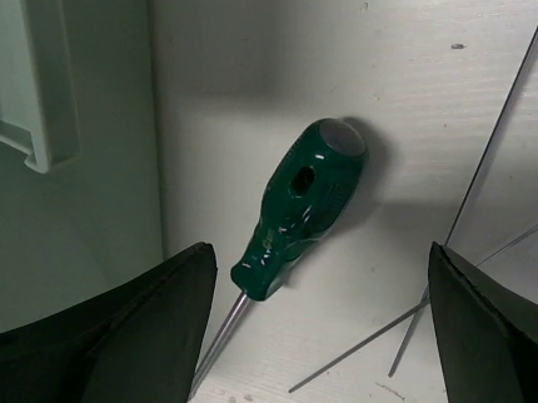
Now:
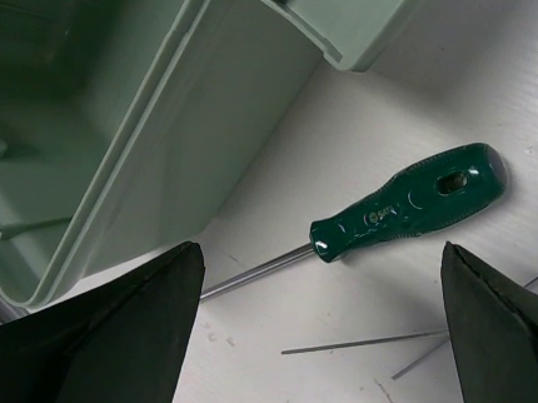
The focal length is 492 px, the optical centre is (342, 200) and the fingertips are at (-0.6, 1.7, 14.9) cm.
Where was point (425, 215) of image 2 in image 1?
[301, 221]
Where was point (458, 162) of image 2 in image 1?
[301, 155]
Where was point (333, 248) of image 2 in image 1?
[255, 287]
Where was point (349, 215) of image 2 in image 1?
[254, 248]
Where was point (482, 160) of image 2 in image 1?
[320, 143]
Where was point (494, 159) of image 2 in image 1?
[335, 132]
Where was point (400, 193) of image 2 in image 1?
[274, 211]
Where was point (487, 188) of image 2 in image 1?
[343, 165]
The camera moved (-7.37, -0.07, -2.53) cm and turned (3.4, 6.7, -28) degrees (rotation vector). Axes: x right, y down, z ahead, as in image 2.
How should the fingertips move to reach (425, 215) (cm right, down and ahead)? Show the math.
Match in image 1: (301, 221)
Lens distortion: small
Without the rotation = (301, 221) rotated by (-3.4, -6.7, 28) degrees = (232, 214)
Shift in x = 232 - 425 = -193 px
Pixels from centre = 232 - 342 = -110 px
Depth = (focal length * move right - pixels from centre * move ahead) / shift = (492 * (-7.37) - (-110) * (-2.53)) / (-193) = (-3626.04 - 278.3) / (-193) = -3904.34 / (-193) = 20.2 cm
Right of the camera = (x - centre x) * depth / focal length = (425 - 342) * 20.2 / 492 = 3.4 cm
Down from the camera = (y - centre y) * depth / focal length = (215 - 200) * 20.2 / 492 = 0.6 cm
Offset = (right, down, depth) - fingertips = (3.4, 0.6, 20.2) - (-0.6, 1.7, 14.9) = (4.0, -1.1, 5.3) cm
Would closing now pinch that exact spot? no
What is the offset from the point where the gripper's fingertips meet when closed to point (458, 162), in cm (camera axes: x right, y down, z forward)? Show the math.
Match in image 1: (301, 155)
Lens distortion: small
Without the rotation = (301, 155) rotated by (-3.4, -6.7, 28) degrees = (264, 155)
Shift in x = 264 - 458 = -194 px
Pixels from centre = 264 - 342 = -78 px
Depth = (focal length * move right - pixels from centre * move ahead) / shift = (492 * (-7.37) - (-78) * (-2.53)) / (-194) = (-3626.04 - 197.34) / (-194) = -3823.38 / (-194) = 19.7 cm
Right of the camera = (x - centre x) * depth / focal length = (458 - 342) * 19.7 / 492 = 4.6 cm
Down from the camera = (y - centre y) * depth / focal length = (162 - 200) * 19.7 / 492 = -1.5 cm
Offset = (right, down, depth) - fingertips = (4.6, -1.5, 19.7) - (-0.6, 1.7, 14.9) = (5.2, -3.2, 4.8) cm
Would closing now pinch that exact spot? no
